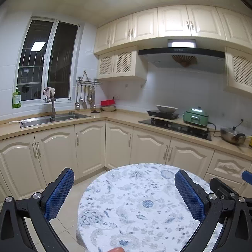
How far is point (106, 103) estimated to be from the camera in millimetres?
1878

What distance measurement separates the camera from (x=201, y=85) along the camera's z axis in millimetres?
1246

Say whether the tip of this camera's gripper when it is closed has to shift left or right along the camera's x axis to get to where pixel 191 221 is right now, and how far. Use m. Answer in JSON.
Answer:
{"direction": "right", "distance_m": 0.194}

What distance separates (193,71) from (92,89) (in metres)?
1.463

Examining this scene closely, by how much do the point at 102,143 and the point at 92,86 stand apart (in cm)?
94.3

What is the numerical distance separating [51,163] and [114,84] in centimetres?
154.2

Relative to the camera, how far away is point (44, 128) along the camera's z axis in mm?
851

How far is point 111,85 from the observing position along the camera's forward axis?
6.346 feet

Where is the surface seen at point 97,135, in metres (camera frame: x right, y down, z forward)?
(-0.300, 0.095, 1.248)

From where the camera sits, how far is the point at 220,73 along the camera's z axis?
101.9 centimetres

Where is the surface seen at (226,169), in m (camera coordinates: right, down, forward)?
(0.797, 0.332, 0.675)

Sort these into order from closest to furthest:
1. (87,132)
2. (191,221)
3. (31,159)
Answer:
(191,221) → (31,159) → (87,132)

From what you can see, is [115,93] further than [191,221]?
Yes

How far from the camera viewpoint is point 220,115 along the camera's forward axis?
3.664ft

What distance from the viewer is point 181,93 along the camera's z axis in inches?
57.70

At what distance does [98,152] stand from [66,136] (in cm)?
41.6

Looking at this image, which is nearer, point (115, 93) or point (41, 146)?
point (41, 146)

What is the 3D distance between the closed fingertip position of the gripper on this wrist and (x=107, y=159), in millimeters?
1383

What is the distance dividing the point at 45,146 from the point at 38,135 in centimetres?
12.8

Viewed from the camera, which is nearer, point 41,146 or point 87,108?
point 41,146

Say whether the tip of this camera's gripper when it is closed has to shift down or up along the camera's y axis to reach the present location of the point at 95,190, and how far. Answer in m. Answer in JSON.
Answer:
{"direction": "down", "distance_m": 0.180}

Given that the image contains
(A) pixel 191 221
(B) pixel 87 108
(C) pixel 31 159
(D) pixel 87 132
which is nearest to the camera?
(A) pixel 191 221

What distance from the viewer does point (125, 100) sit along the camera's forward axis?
6.957 ft

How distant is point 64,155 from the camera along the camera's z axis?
3.369 ft

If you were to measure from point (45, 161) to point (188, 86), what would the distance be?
1.818m

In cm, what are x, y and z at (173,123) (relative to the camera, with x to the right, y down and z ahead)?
(48.0, -2.6, 116.2)

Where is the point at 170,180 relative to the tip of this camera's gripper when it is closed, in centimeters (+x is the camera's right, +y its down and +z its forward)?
(18.4, 17.8, 30.8)
